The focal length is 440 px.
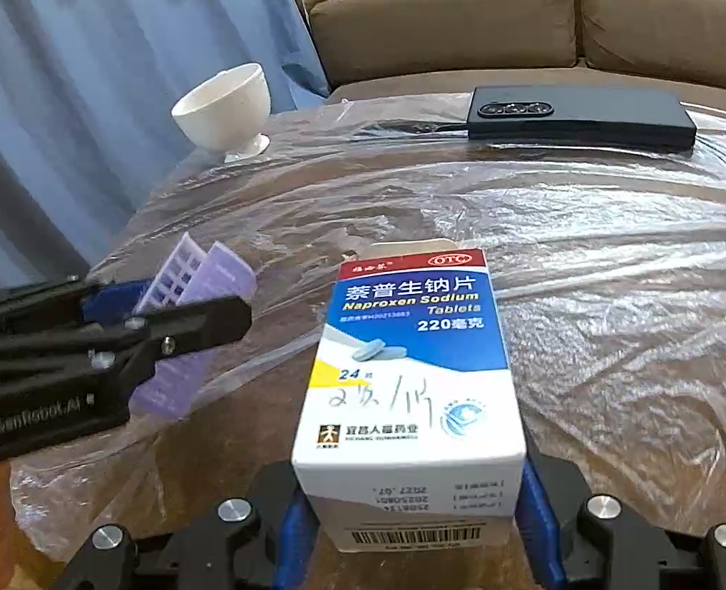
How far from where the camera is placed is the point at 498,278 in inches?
7.89

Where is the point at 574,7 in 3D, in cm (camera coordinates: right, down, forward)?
(65.2, -97.2, 110.3)

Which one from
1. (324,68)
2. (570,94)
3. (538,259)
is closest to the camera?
(538,259)

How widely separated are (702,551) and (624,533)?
18mm

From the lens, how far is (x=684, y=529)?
10.8cm

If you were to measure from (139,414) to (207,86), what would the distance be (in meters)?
0.303

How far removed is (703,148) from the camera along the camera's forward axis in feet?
0.709

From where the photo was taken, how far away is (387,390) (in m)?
0.095

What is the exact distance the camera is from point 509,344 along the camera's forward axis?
0.177m

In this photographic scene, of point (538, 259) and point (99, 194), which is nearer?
point (538, 259)

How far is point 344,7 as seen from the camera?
1.375m

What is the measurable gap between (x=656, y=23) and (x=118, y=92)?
5.022 ft

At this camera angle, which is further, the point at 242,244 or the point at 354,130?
the point at 354,130

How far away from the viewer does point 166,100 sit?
987 millimetres

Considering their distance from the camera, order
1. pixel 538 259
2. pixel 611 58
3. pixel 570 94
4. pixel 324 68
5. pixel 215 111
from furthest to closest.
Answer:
1. pixel 324 68
2. pixel 611 58
3. pixel 215 111
4. pixel 570 94
5. pixel 538 259

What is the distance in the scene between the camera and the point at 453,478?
0.081 meters

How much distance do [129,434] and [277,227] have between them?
15.7 cm

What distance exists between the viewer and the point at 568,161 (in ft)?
0.788

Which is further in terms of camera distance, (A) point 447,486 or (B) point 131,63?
(B) point 131,63

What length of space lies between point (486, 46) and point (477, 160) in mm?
1319

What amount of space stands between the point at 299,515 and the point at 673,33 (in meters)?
1.565

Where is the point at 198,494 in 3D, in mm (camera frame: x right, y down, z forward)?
(-80, 91, 182)

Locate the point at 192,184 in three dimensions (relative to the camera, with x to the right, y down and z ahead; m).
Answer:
(-0.161, -0.103, 0.380)
